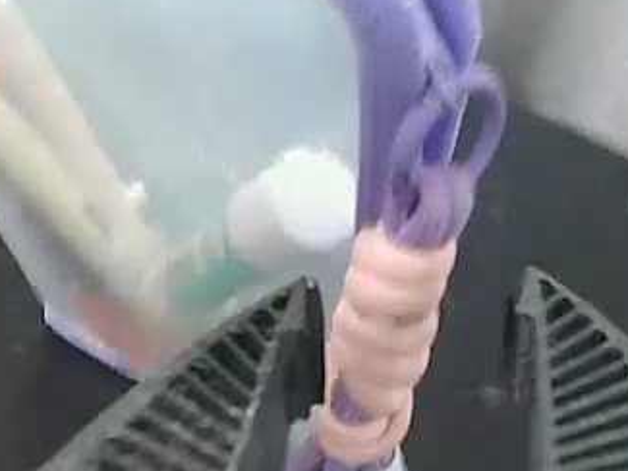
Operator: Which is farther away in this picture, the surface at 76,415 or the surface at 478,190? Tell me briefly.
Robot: The surface at 478,190, it's more distant.
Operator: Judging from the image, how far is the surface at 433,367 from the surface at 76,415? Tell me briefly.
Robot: ~11.6 centimeters
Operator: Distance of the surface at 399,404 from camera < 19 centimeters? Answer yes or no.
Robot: Yes.
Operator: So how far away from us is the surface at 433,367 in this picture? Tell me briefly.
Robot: It's 30.7 centimeters away.
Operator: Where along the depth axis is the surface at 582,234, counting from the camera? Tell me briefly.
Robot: Its depth is about 36.8 centimeters.
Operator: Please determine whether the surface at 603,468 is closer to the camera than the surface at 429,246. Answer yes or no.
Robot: Yes.
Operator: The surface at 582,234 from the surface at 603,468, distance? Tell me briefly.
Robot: The distance is about 29.0 centimeters.
